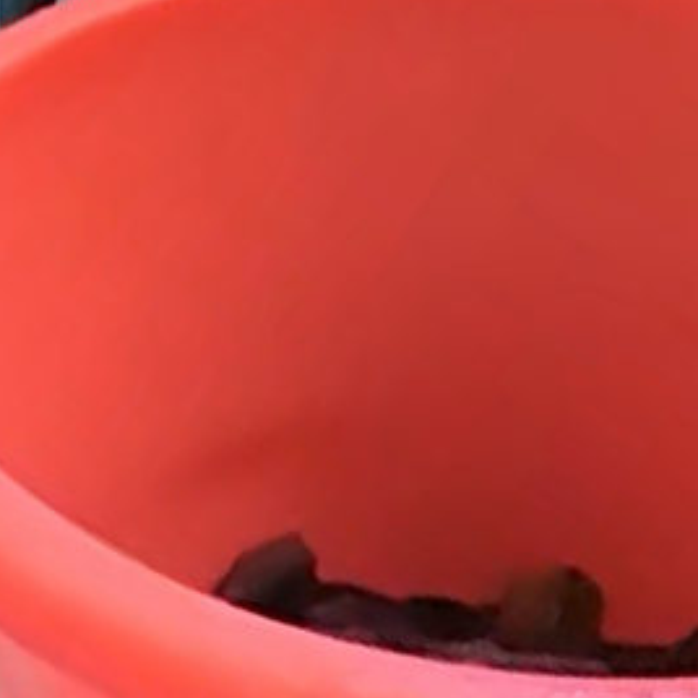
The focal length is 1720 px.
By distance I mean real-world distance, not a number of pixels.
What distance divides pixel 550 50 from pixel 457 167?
0.204 feet

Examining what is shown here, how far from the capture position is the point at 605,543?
651 mm

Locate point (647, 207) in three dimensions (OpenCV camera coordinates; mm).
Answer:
(99, -47, 578)

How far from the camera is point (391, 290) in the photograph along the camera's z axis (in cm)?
62.8

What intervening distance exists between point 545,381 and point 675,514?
69mm

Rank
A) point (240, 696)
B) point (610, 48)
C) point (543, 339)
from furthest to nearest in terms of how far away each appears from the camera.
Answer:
point (543, 339) → point (610, 48) → point (240, 696)

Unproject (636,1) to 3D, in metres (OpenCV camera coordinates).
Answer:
(0.085, -0.102, 0.518)

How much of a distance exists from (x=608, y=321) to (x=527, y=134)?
83 mm

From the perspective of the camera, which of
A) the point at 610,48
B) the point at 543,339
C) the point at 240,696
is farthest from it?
the point at 543,339

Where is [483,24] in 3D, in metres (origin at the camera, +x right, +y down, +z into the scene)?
(0.042, -0.101, 0.546)

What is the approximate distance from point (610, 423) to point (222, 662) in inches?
14.58

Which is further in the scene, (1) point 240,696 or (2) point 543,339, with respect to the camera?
(2) point 543,339

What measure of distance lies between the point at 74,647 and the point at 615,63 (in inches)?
12.18

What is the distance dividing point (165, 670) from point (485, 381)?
1.202 feet

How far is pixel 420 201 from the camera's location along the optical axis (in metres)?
0.604

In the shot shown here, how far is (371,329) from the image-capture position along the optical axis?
0.638 metres

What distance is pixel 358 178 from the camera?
1.971ft

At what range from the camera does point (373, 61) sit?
566 millimetres

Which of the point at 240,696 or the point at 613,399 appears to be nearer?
the point at 240,696

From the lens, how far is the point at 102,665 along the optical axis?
294mm

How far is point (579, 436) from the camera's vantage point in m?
0.644

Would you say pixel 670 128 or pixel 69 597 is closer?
pixel 69 597

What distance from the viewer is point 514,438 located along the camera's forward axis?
2.140 ft
